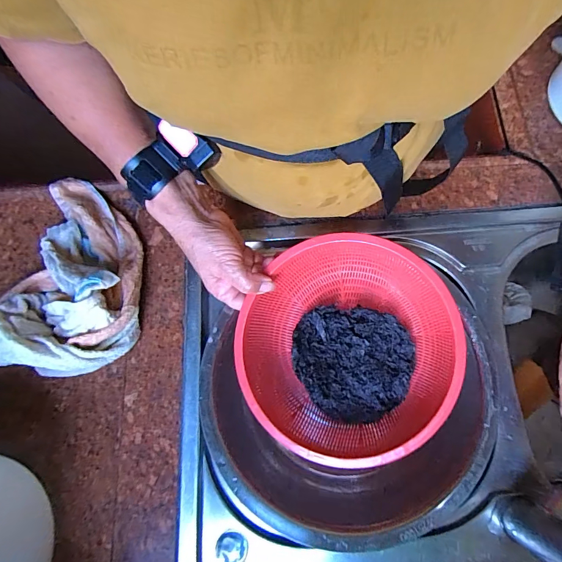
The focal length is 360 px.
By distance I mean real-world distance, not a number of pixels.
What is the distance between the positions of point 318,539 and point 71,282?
15.00 inches

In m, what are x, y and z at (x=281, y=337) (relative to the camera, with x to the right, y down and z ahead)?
(0.005, 0.070, 0.444)

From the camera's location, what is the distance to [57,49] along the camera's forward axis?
0.322 meters

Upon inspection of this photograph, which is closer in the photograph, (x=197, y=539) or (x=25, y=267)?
(x=197, y=539)

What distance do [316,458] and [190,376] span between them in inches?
6.66

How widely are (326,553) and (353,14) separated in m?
0.455

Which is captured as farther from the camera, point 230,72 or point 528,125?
point 528,125

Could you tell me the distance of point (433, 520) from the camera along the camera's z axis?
0.361 metres

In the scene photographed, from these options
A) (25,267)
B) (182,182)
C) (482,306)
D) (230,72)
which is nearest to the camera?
(230,72)

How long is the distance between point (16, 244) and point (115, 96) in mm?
279

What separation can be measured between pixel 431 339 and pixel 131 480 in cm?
36.0

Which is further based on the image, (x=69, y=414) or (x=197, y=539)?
(x=69, y=414)

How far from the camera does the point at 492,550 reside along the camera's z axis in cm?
35.1

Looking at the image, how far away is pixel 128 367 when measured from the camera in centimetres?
44.4

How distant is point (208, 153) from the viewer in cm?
35.2

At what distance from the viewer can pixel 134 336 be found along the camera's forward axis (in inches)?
17.20

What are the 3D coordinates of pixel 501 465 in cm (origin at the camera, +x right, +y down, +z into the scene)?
(24.8, 20.6, 37.4)

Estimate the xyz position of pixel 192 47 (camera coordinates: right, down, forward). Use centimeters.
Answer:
(-4.6, -12.6, 20.4)

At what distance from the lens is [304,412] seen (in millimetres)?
416

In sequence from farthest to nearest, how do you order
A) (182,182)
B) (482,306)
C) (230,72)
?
1. (482,306)
2. (182,182)
3. (230,72)

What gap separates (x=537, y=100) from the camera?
0.476 m

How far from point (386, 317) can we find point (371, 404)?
99mm

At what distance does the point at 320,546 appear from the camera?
367 millimetres
